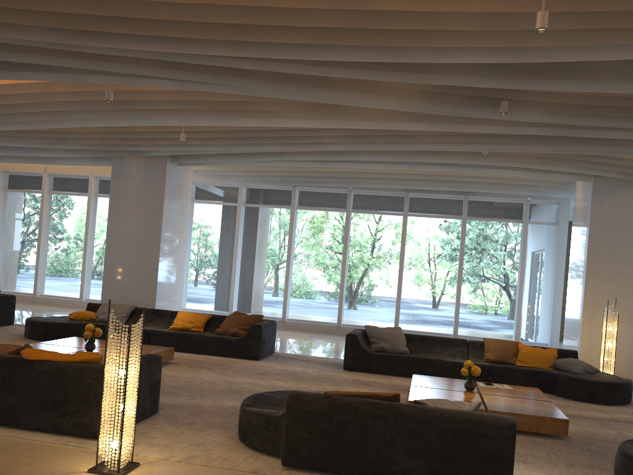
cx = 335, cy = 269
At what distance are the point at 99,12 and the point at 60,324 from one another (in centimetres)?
550

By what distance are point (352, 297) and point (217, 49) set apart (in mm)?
8727

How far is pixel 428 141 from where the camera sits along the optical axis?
829 centimetres

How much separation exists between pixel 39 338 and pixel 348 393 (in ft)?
22.0

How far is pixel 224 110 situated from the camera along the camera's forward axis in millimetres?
7874

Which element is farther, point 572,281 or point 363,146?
point 572,281

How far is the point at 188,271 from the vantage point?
14.1m

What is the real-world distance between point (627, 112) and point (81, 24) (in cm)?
592

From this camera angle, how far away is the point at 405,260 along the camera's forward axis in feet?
43.3

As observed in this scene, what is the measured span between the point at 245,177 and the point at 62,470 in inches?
411

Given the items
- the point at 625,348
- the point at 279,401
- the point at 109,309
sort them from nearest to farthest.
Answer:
the point at 109,309 → the point at 279,401 → the point at 625,348

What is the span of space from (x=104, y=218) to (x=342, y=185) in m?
6.58

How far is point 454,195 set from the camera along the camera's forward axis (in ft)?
42.2

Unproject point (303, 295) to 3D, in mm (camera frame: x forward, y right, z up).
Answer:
(13602, -801, -649)

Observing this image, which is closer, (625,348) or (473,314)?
(625,348)

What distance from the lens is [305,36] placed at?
16.5 ft

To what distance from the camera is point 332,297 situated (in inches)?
531

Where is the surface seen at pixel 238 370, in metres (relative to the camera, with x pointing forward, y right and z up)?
(7.70, -1.36, -1.43)

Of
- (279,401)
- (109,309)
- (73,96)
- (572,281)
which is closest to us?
(109,309)

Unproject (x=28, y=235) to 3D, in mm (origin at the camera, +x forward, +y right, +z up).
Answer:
(14938, -8358, 905)

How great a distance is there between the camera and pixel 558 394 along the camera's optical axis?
766cm

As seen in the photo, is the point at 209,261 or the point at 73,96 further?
the point at 209,261

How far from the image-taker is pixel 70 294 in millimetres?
14691
